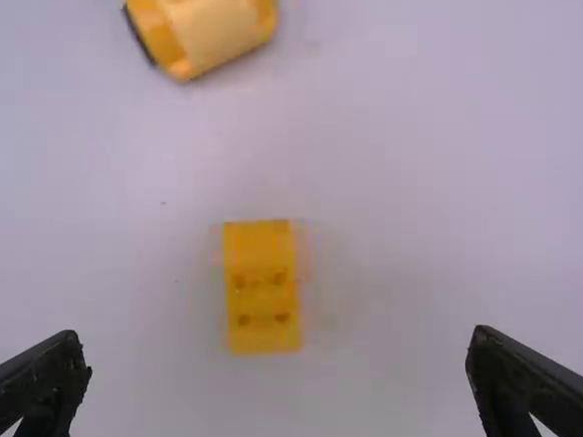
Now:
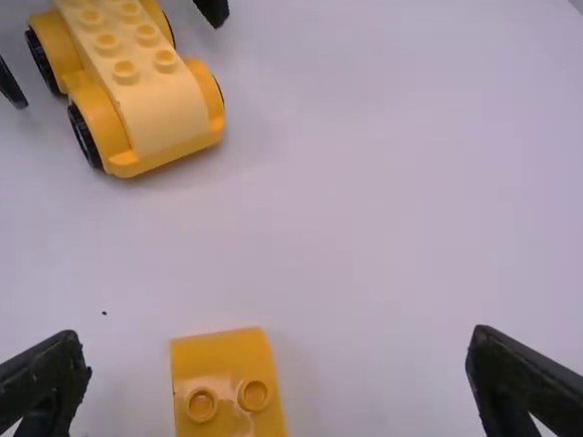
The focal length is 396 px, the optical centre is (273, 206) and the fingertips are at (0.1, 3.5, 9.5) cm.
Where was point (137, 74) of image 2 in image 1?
out of view
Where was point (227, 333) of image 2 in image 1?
[260, 224]
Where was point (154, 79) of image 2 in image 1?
out of view
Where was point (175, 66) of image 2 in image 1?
out of view
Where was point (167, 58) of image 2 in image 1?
out of view
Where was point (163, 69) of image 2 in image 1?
out of view
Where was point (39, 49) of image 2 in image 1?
out of view
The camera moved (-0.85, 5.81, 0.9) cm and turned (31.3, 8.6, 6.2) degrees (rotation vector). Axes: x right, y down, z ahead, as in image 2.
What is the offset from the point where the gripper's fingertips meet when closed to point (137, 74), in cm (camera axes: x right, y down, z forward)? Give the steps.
In image 1: out of view, so can't triangulate
Depth ≈ 14.9 cm
Right of the camera = (x - centre x) × depth / focal length = (137 - 273) × 14.9 / 396 = -5.1 cm
Down from the camera = (y - centre y) × depth / focal length = (74 - 206) × 14.9 / 396 = -5.0 cm
Offset = (right, down, depth) - fingertips = (-5.1, -5.0, 14.9) - (0.1, 3.5, 9.5) = (-5.2, -8.5, 5.4) cm
Is that point where the fingertips would close? no
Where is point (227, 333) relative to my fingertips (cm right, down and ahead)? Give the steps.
In image 1: (260, 224)
Lens distortion: small
Corrected for the turn = (260, 224) rotated by (-31.3, -8.6, -6.2) degrees = (205, 480)
Disparity in y = 480 - 333 = 147 px
Pixels from centre = 480 - 206 = 274 px
Depth = (focal length × move down - pixels from centre × move ahead) / disparity = (396 × 5.81 - 274 × 0.9) / 147 = (2300.76 - 246.6) / 147 = 2054.16 / 147 = 14.0 cm
Right of the camera = (x - centre x) × depth / focal length = (227 - 273) × 14.0 / 396 = -1.6 cm
Down from the camera = (y - centre y) × depth / focal length = (333 - 206) × 14.0 / 396 = 4.5 cm
Offset = (right, down, depth) - fingertips = (-1.6, 4.5, 14.0) - (0.1, 3.5, 9.5) = (-1.7, 1.0, 4.5) cm
Is that point where the fingertips would close? no
